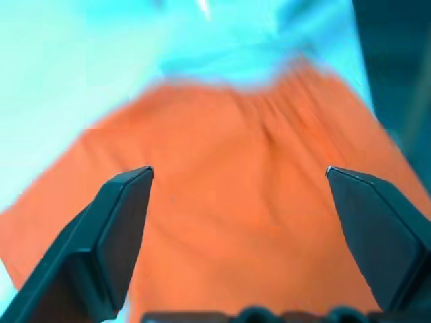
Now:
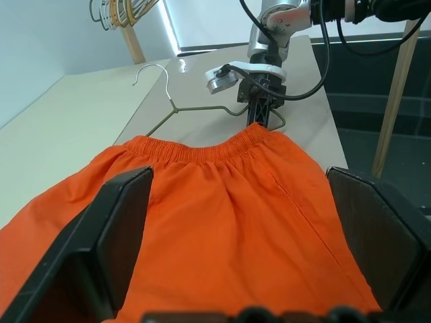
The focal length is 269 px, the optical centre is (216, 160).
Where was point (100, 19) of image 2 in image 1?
out of view
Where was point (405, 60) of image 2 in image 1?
out of view
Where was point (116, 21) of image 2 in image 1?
out of view
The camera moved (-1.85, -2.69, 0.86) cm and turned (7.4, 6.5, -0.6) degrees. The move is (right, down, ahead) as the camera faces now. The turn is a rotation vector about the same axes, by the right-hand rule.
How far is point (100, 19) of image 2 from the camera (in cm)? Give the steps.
In image 1: out of view, so can't triangulate
Depth by eye ≈ 72.4 cm
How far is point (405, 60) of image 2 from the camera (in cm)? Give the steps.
In image 1: out of view, so can't triangulate
Depth by eye ≈ 58.9 cm
